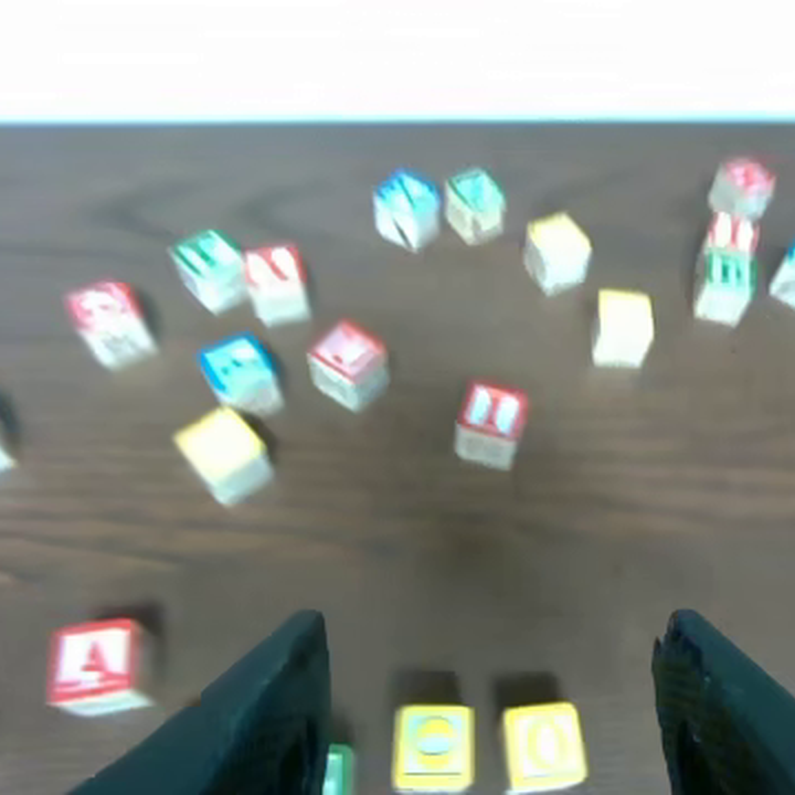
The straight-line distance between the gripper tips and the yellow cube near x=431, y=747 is 0.217 metres.
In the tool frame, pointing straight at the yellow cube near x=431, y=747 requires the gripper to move down.
